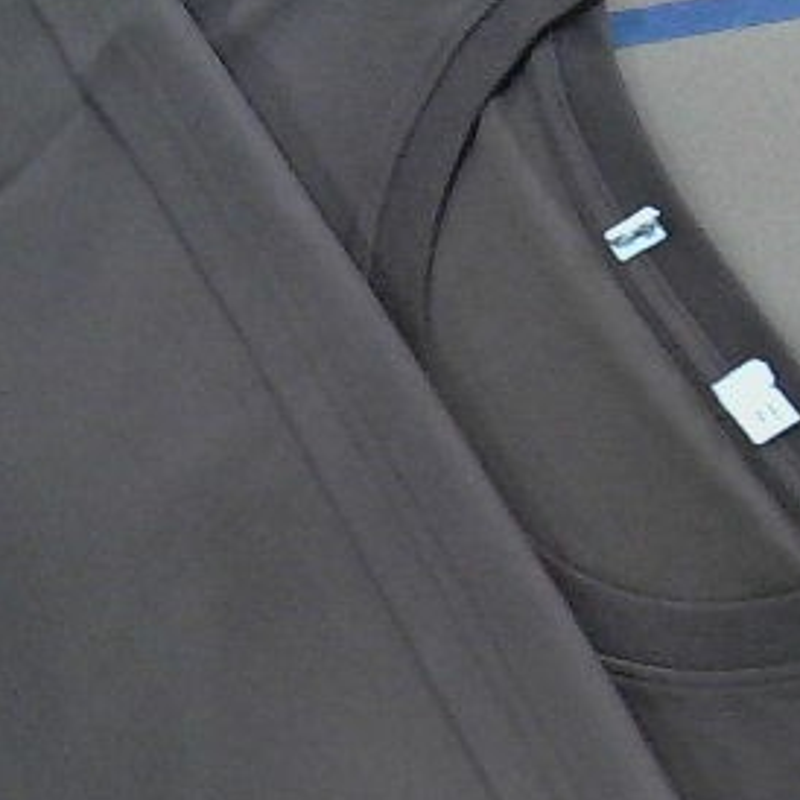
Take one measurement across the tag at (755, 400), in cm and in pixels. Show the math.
True size ≈ 1.9 cm
Opposite edges: (734, 369), (778, 434)
Apparent size = √((778 − 734)² + (434 − 369)²) = 78 px
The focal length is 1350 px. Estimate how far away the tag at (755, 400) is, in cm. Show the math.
Distance from the camera = focal length × true size ÷ apparent size = 1350 × 1.9 ÷ 78 = 32.9 cm
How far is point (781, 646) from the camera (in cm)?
31.8
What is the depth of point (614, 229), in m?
0.339
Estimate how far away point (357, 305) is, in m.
0.357
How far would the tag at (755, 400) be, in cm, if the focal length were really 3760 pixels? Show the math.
Distance from the camera = focal length × true size ÷ apparent size = 3760 × 1.9 ÷ 78 = 91.6 cm
